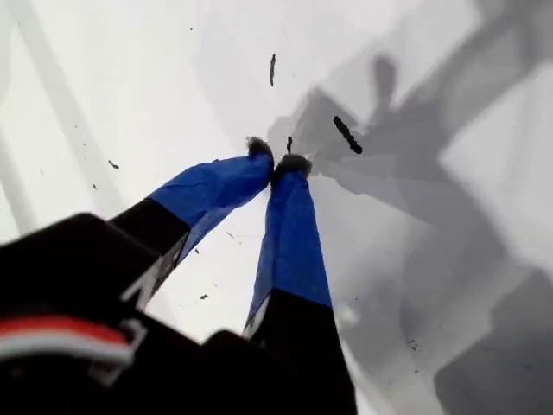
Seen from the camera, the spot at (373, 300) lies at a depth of 168 mm.
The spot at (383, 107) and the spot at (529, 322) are 81 mm apart.
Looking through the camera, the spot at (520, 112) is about 114 mm away.
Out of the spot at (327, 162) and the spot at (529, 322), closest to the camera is the spot at (529, 322).
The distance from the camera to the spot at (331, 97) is 150 mm.
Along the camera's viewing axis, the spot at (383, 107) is 138 mm out.
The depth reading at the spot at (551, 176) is 114 mm.
